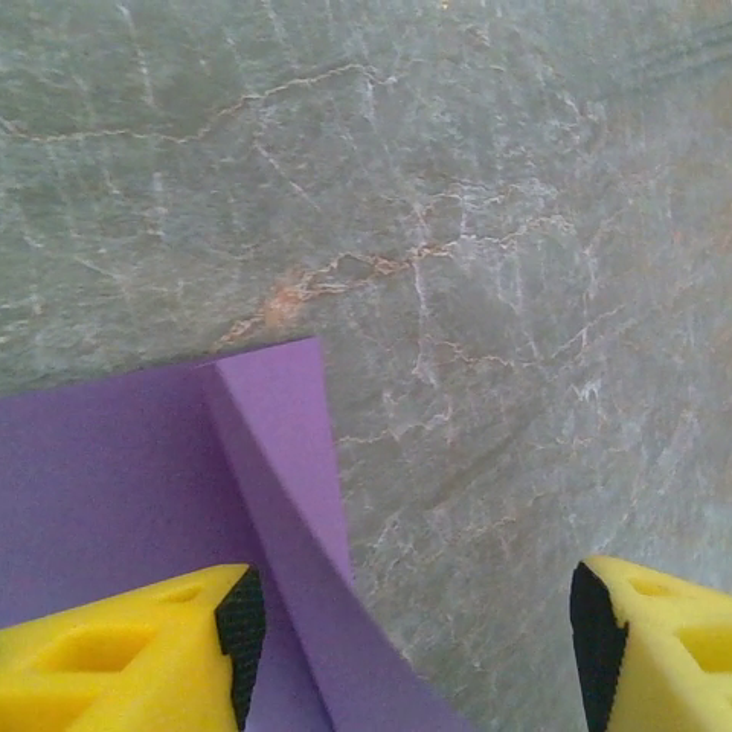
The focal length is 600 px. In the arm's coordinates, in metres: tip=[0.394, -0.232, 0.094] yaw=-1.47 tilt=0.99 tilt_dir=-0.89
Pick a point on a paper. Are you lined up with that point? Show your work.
Paper: at (98, 488)
Where the gripper would land if it went straight down: (163, 522)
Error right in the picture ~ -0.014 m
Error up in the picture ~ 0.009 m
Picture right, in the arm's axes = (cos(yaw), sin(yaw)) = (cos(-1.47), sin(-1.47)) = (0.101, -0.995)
Picture up, in the arm's axes = (-sin(yaw), cos(yaw)) = (0.995, 0.101)
Move = error right * picture right + error up * picture up = -0.014 * (0.101, -0.995) + 0.009 * (0.995, 0.101) = (0.008, 0.015) m
Target = tip + move = (0.394, -0.232) + (0.008, 0.015) = (0.402, -0.217) m
Distance to move = sqrt(0.008**2 + 0.015**2) = 0.017 m
Lined up (within 0.02 m)? 0.017 < 0.02, so yes
